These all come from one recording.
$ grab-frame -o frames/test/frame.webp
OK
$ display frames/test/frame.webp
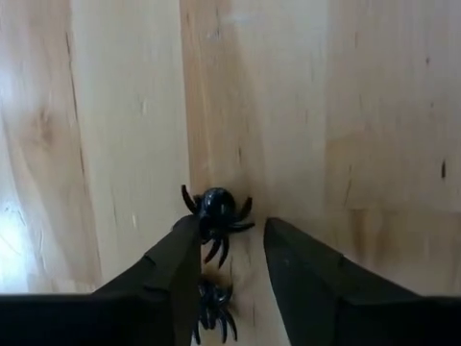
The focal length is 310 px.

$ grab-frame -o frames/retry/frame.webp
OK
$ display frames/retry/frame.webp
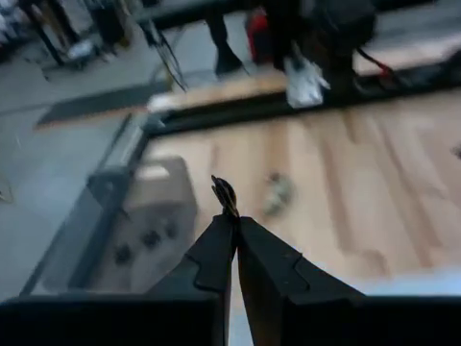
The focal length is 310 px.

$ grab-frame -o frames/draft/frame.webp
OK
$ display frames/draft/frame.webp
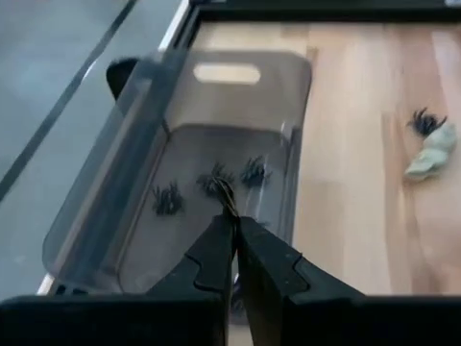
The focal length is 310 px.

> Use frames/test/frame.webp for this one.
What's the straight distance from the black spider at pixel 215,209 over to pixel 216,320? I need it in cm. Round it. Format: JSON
{"estimate_cm": 5}
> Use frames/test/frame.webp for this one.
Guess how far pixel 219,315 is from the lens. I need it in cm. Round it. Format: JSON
{"estimate_cm": 12}
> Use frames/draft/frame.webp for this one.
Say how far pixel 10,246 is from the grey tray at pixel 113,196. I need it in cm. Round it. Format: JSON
{"estimate_cm": 128}
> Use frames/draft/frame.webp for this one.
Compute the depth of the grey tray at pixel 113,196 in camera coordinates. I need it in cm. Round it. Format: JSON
{"estimate_cm": 25}
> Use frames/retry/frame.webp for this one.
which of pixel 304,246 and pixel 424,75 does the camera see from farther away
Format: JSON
{"estimate": "pixel 424,75"}
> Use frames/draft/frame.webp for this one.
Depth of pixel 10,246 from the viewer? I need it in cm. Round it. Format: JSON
{"estimate_cm": 120}
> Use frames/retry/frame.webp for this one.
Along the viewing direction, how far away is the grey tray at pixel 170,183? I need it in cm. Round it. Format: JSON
{"estimate_cm": 44}
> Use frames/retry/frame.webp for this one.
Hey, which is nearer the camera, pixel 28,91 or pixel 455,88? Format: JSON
{"estimate": "pixel 455,88"}
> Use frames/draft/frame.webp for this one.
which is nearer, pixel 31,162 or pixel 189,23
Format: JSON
{"estimate": "pixel 189,23"}
